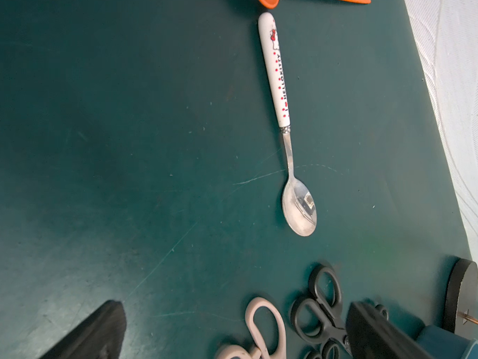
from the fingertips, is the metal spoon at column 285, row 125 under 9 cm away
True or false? False.
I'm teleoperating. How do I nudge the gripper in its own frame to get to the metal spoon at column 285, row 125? 4.2 cm to the right, 3.9 cm up, 13.8 cm forward.
